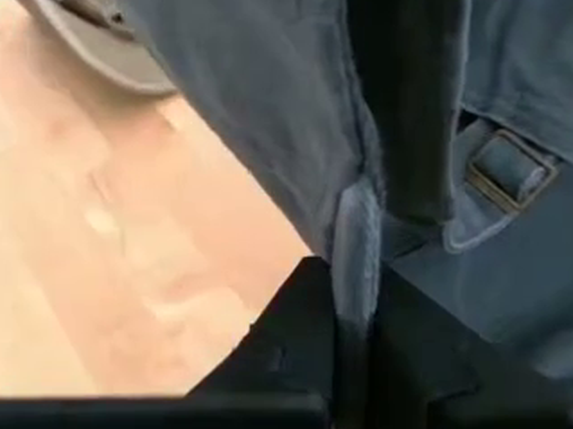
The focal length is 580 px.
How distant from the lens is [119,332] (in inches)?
13.60

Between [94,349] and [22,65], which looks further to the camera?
[22,65]

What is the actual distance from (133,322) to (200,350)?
4.7cm

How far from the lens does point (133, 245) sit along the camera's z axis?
383 mm

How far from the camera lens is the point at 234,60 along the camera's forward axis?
101 mm

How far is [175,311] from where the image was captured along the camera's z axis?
35.1cm

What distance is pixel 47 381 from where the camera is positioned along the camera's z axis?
33.1cm

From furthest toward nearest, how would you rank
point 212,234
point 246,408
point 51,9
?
point 51,9 > point 212,234 > point 246,408

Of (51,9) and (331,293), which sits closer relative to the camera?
(331,293)

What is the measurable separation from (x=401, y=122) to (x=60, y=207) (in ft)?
1.17

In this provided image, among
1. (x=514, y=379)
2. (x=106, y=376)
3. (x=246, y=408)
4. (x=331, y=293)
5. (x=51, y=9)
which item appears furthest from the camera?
(x=51, y=9)

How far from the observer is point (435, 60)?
9.3cm

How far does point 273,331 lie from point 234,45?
0.05 metres

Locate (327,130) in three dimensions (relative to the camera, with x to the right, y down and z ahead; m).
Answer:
(0.006, -0.013, 0.087)

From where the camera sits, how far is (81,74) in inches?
19.55

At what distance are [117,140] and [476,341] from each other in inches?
16.13

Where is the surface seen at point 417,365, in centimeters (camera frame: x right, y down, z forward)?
(1.5, 1.7, 6.6)

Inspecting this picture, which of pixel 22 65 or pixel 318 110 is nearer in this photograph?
pixel 318 110

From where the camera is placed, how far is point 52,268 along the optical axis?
0.38 m

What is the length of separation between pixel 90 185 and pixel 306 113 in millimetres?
359

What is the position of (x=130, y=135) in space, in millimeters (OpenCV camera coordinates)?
(-122, -62, 447)

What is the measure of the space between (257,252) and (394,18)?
0.949ft

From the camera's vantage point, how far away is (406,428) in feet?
0.23
